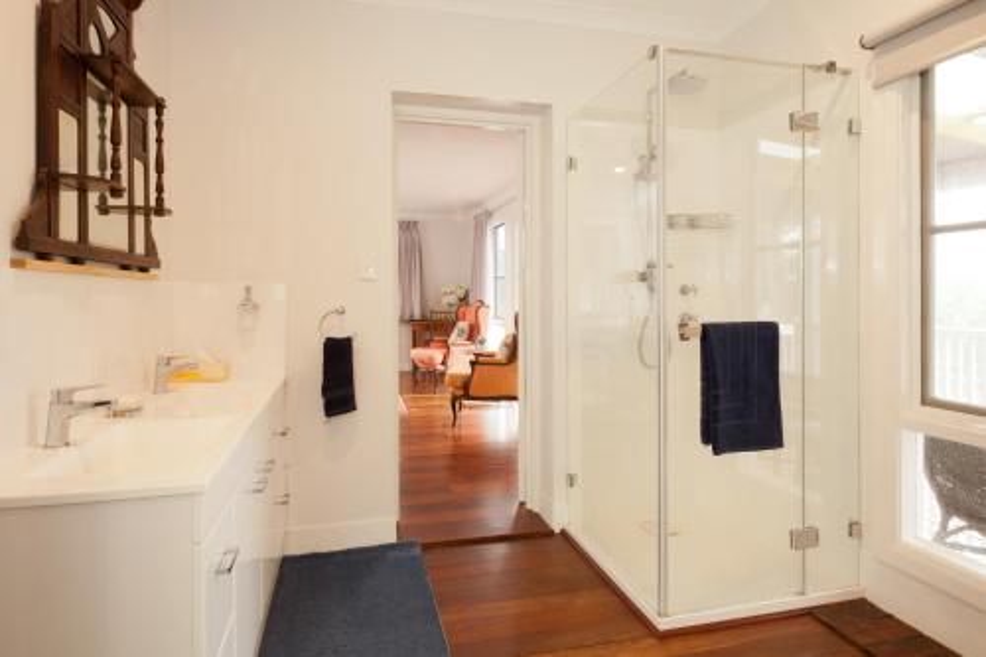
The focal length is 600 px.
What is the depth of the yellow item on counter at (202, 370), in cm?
259.4
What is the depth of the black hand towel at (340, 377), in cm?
272.1
